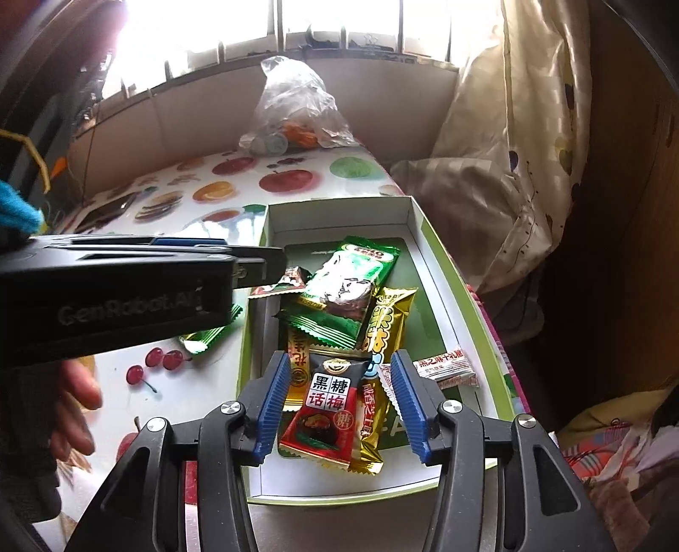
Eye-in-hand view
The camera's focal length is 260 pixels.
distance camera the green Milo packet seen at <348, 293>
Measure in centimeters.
Its depth is about 17.8 centimeters.
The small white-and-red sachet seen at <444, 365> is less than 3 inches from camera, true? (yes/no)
No.
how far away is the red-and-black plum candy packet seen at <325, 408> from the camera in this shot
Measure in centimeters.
It's roughly 12.4 centimeters from the lens.
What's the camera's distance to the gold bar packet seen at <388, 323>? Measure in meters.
Depth: 0.163 meters.
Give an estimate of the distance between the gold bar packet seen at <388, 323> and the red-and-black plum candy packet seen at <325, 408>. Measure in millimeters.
About 68 millimeters apart.
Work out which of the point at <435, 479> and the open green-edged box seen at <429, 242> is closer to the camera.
The point at <435, 479> is in front.
